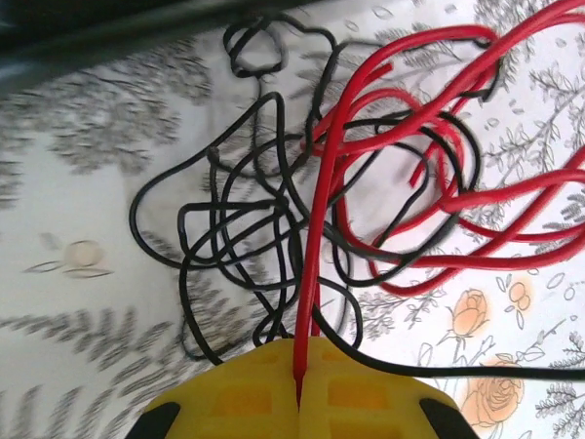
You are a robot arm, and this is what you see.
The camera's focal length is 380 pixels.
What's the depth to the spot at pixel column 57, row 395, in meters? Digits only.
0.100
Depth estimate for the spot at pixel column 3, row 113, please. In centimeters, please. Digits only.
9.2
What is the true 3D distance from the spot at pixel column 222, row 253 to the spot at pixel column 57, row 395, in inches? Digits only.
2.3
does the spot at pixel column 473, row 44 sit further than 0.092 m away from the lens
Yes
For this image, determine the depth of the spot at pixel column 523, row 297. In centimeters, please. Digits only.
15.7
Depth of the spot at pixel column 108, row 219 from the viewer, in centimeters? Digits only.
10.2
